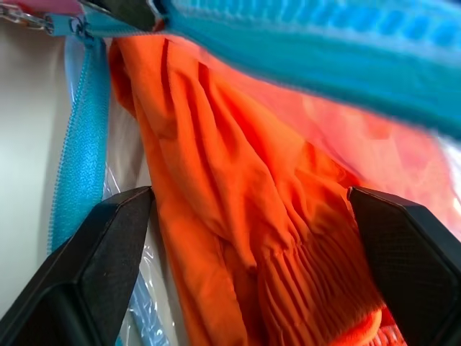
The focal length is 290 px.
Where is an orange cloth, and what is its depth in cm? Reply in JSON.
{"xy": [266, 257], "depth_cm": 8.7}
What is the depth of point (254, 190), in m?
0.091
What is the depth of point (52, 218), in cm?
8.3
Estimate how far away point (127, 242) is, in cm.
7.8
